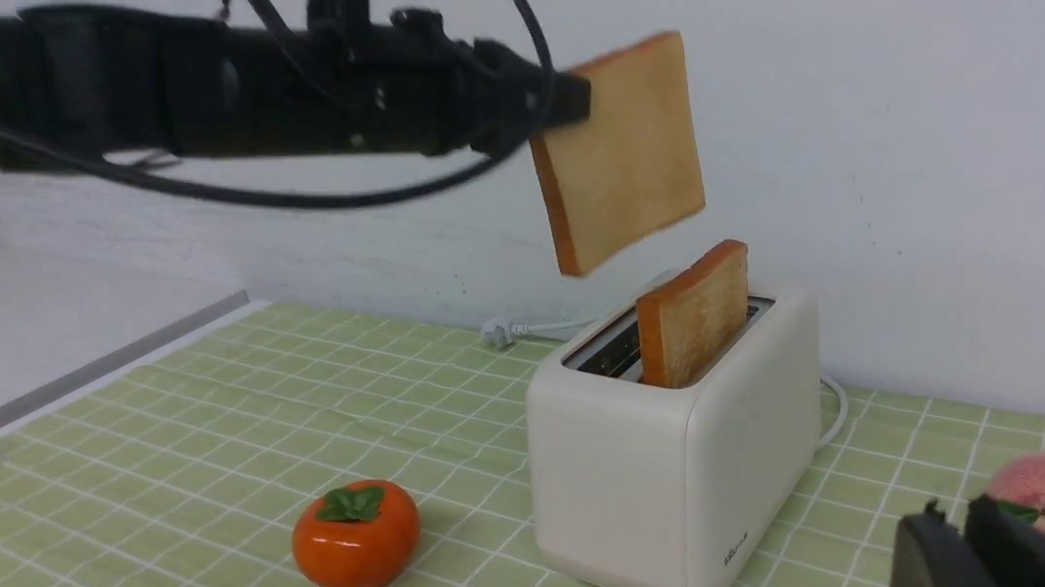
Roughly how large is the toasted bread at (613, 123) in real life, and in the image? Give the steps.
Real size ≈ 11.0 cm
Edge pixels: (598, 58), (640, 239)
Size in pixels = √((640 - 598)² + (239 - 58)²) = 186 px
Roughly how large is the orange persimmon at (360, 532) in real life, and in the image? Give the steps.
Real size ≈ 8.7 cm
Edge pixels: (312, 581), (403, 490)
Size in pixels = √((403 - 312)² + (581 - 490)²) = 129 px
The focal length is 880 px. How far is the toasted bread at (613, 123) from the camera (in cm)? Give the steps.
Distance = focal length · real size / size in pixels = 880 · 11.0 / 186 = 52.0 cm
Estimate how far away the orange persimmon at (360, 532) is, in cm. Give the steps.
Distance = focal length · real size / size in pixels = 880 · 8.7 / 129 = 59.3 cm
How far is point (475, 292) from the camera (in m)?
1.047
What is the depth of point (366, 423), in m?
0.867
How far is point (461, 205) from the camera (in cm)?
99.8
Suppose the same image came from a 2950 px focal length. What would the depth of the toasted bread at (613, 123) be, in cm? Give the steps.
Distance = focal length · real size / size in pixels = 2950 · 11.0 / 186 = 174.5 cm
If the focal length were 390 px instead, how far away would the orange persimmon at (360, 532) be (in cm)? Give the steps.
Distance = focal length · real size / size in pixels = 390 · 8.7 / 129 = 26.3 cm
